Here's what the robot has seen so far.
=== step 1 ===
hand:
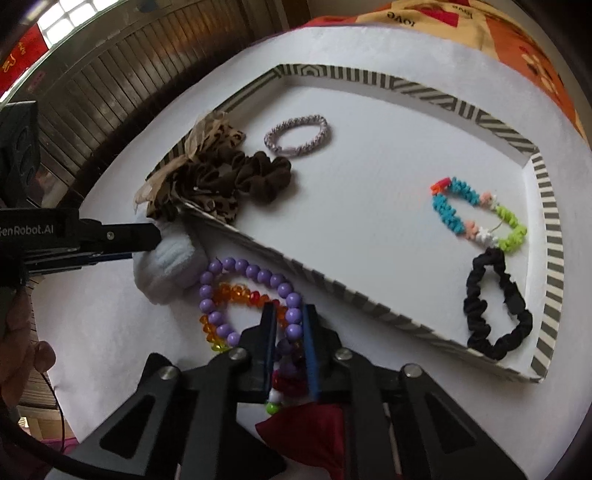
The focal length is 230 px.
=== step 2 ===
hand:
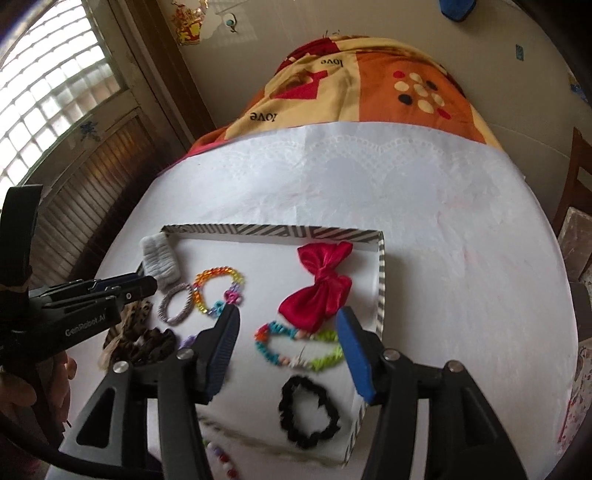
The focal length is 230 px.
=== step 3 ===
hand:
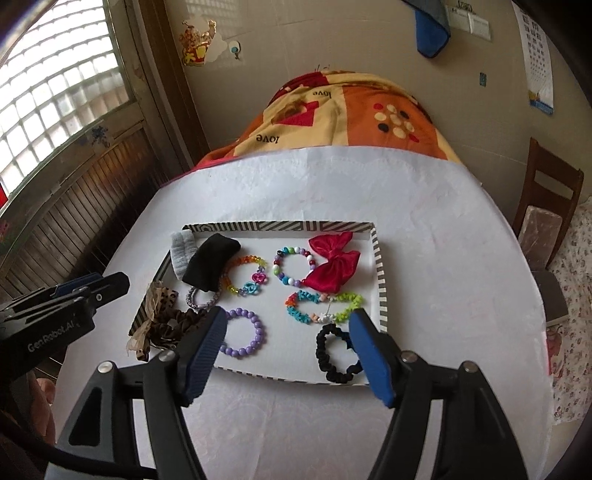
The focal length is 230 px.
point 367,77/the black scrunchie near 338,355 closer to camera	black scrunchie near 338,355
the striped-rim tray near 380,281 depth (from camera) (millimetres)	260
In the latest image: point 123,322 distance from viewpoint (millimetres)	308
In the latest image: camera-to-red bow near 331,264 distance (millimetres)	305
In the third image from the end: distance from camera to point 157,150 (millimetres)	252
